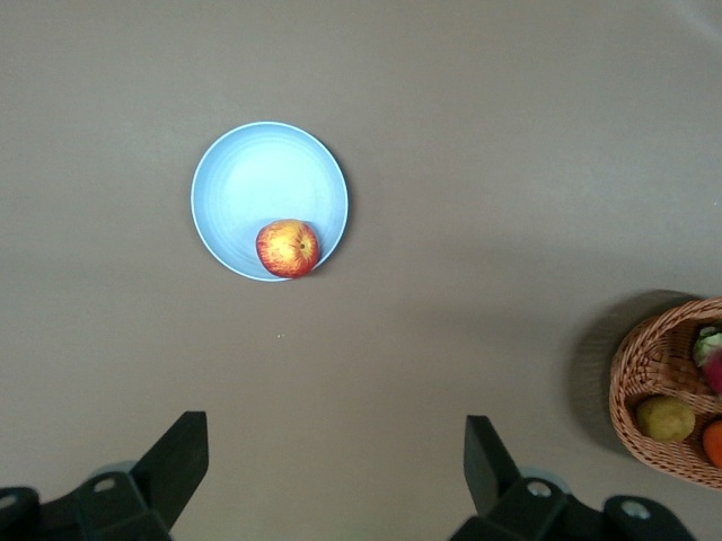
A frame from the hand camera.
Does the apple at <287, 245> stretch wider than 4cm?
Yes.
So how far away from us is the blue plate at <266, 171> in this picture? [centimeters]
The depth is 56.1cm.
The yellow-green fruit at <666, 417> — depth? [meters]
That's 0.554m.
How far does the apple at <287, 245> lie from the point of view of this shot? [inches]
20.6in.
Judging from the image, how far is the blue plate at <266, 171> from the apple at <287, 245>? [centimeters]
Straight line: 10.9cm.
